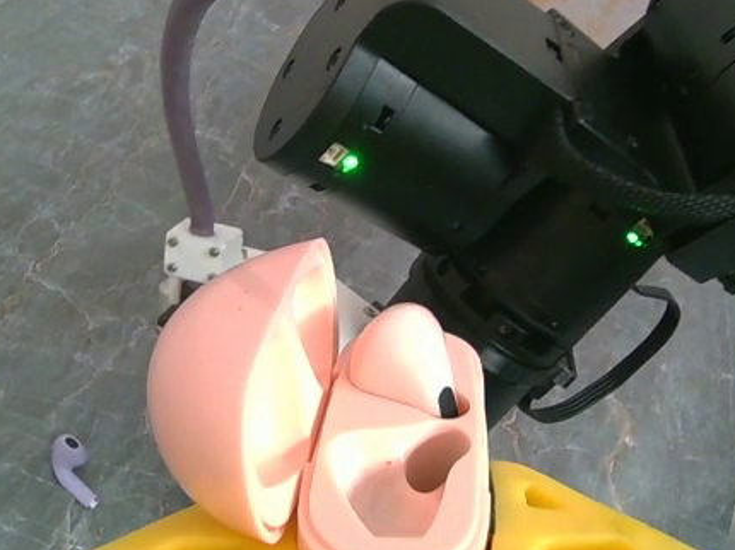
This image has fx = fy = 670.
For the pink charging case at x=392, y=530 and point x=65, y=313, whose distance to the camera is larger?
Point x=65, y=313.
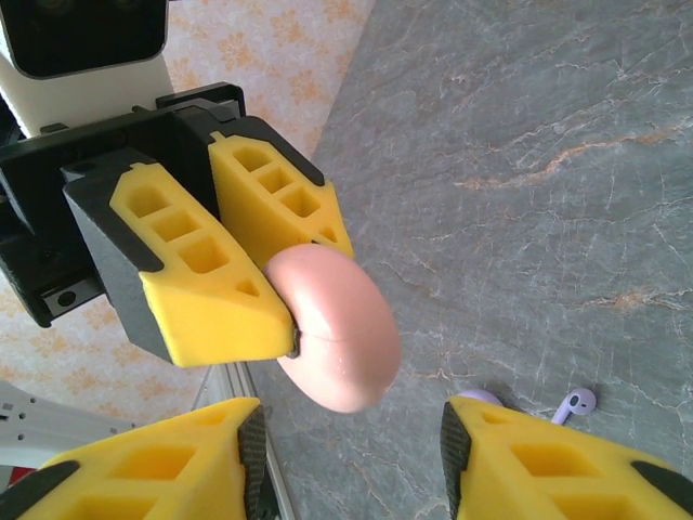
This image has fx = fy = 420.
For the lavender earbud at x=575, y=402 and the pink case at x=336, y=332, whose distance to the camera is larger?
The lavender earbud.
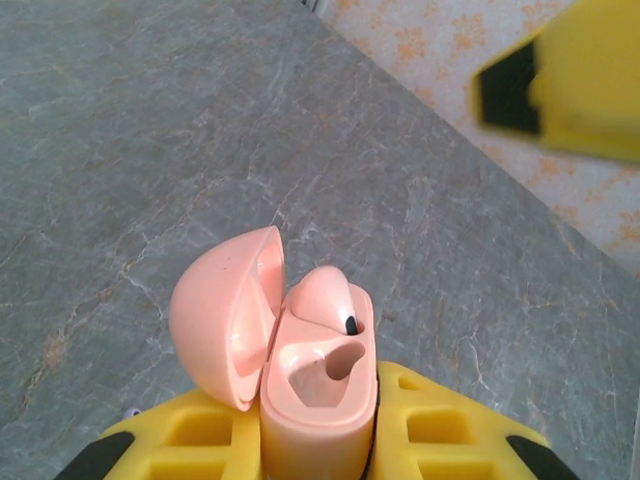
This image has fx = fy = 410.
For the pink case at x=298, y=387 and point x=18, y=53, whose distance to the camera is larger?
Point x=18, y=53.
